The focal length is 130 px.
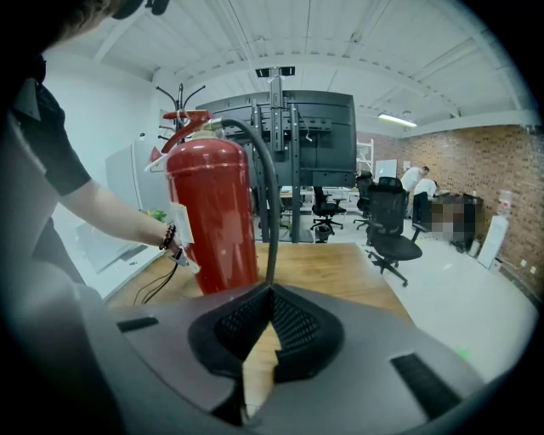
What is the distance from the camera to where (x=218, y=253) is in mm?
168

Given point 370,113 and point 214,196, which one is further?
point 370,113

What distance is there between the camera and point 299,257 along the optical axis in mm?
534

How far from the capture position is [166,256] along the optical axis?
1.796ft

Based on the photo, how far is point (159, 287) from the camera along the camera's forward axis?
1.146 ft

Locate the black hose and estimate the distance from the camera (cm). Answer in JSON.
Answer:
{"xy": [270, 196], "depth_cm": 17.8}

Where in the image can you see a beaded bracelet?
[167,236]

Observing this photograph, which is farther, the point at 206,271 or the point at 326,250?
the point at 326,250

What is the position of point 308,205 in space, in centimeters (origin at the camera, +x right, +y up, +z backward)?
(102.0, 29.1, -337.5)

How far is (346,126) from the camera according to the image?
68.9cm

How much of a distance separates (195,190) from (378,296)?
1.735 ft

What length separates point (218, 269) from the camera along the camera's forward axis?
0.572 feet

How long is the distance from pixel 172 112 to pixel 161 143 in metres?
1.404

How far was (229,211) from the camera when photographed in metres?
0.163

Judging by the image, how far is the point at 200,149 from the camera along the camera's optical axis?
0.416 ft

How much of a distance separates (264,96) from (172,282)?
118.0 centimetres

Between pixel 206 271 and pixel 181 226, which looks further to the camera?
pixel 206 271

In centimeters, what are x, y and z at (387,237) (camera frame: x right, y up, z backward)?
(126.3, -23.5, -110.7)

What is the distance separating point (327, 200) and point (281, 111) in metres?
2.039
